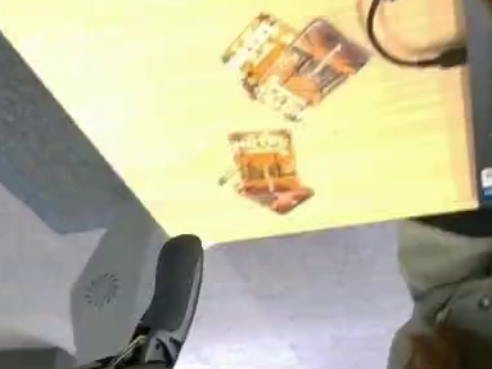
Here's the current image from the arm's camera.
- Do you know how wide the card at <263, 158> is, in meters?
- 0.062 m
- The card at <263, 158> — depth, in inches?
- 20.2 in
